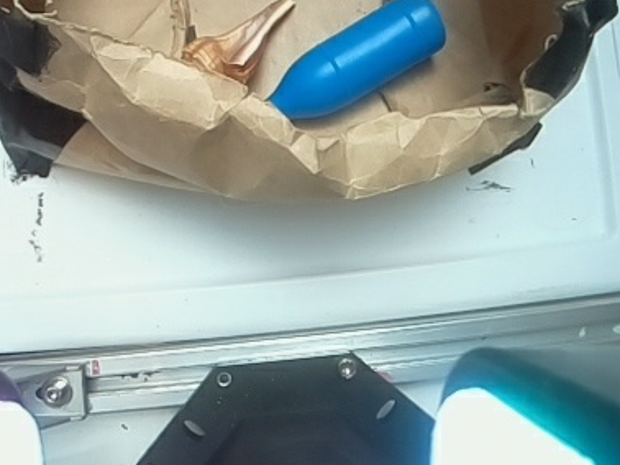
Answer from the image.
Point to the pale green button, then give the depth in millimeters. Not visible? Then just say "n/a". n/a
Give me the range from the camera to the blue plastic bottle-shaped pin. Use a full sentence. Not visible? Then just say "n/a". The blue plastic bottle-shaped pin lies at roughly 261 millimeters from the camera.
Tell me the distance between the camera and point <76, 209>. Use a full sentence. The distance between the lens and point <76, 209> is 269 millimeters.
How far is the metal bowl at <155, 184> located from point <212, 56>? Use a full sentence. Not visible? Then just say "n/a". n/a
